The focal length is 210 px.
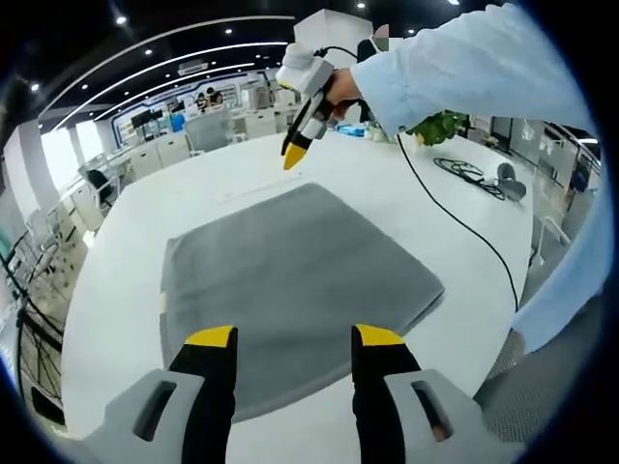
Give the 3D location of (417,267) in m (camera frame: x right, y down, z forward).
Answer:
(0.169, 0.047, 0.268)

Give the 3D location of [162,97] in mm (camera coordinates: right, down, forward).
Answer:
(-4182, -4140, 3985)

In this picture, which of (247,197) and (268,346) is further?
(247,197)

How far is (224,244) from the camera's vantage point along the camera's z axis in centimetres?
33.6

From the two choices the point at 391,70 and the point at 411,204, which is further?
the point at 411,204

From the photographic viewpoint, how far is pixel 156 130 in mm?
3855

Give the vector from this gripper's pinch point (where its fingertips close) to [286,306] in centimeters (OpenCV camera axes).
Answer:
(-1.7, 3.6, 11.4)

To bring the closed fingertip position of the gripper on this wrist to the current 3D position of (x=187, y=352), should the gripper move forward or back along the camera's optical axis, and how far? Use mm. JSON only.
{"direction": "back", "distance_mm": 51}

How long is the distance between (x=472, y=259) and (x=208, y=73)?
6.881 meters

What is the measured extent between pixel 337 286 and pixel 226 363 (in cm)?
20.2

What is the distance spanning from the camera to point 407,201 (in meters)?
0.415

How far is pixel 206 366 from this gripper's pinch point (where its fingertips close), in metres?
0.069

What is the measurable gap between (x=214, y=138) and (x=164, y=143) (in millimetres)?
695

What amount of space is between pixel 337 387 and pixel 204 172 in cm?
72.7

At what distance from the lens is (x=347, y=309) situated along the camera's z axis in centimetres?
22.9

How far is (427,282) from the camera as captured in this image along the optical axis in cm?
24.3

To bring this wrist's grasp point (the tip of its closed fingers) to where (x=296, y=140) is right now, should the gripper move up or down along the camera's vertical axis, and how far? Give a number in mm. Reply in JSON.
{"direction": "up", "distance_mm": 192}

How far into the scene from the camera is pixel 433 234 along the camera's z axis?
12.80 inches

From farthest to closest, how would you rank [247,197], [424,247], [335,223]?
1. [247,197]
2. [335,223]
3. [424,247]

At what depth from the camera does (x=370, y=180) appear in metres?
0.500

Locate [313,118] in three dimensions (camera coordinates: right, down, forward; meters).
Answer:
(0.015, -0.162, 0.252)

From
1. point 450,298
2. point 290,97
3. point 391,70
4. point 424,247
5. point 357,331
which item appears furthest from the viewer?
point 290,97

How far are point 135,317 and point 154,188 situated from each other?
0.590 m

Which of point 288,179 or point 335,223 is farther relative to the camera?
point 288,179

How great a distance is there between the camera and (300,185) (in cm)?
49.5

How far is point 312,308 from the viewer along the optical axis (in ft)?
0.768

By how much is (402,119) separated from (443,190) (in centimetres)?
36.2
